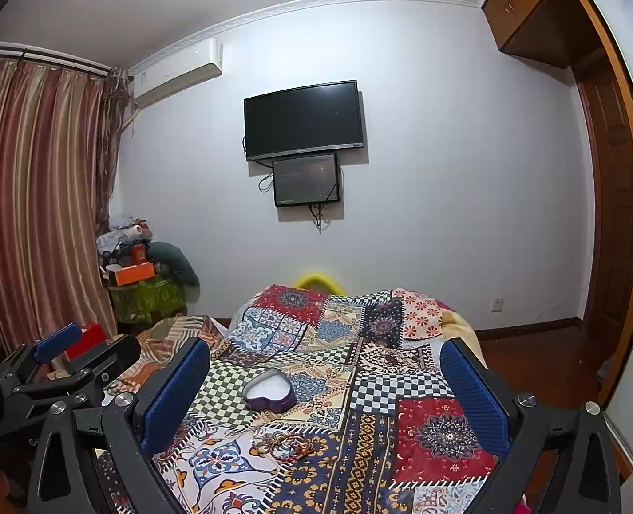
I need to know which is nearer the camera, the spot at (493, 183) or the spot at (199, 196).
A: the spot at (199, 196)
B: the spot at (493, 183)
B: the spot at (493, 183)
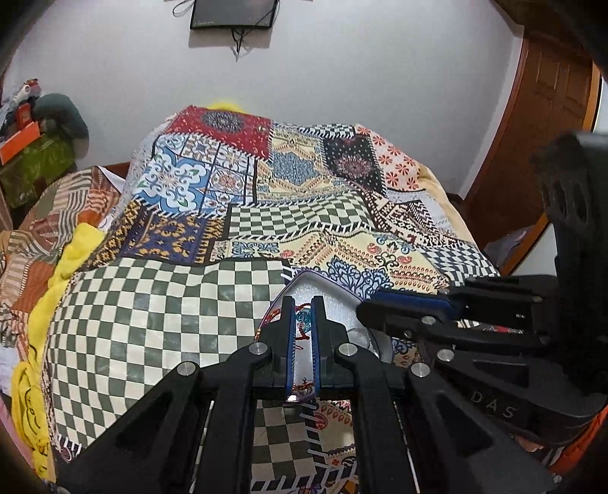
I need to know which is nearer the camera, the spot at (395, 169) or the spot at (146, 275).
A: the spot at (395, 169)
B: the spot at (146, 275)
B: the spot at (146, 275)
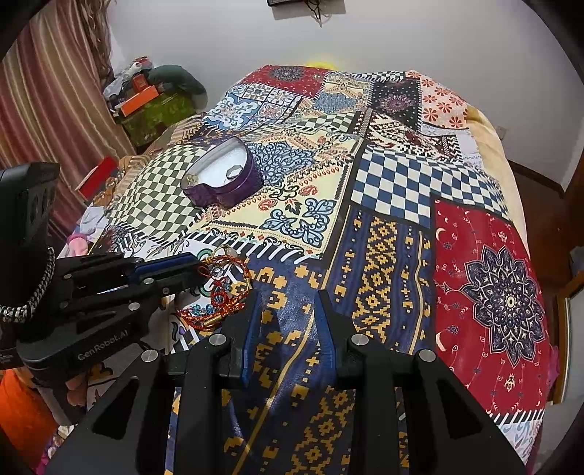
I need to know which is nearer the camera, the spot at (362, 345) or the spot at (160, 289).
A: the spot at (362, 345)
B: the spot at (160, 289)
A: the spot at (362, 345)
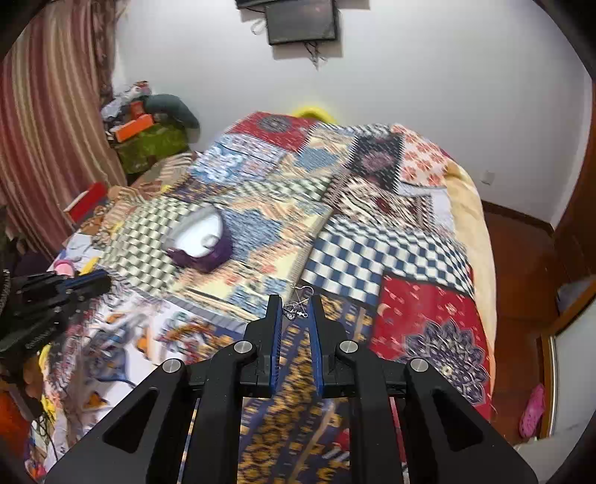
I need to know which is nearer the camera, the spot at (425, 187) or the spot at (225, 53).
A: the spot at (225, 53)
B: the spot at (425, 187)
B: the spot at (425, 187)
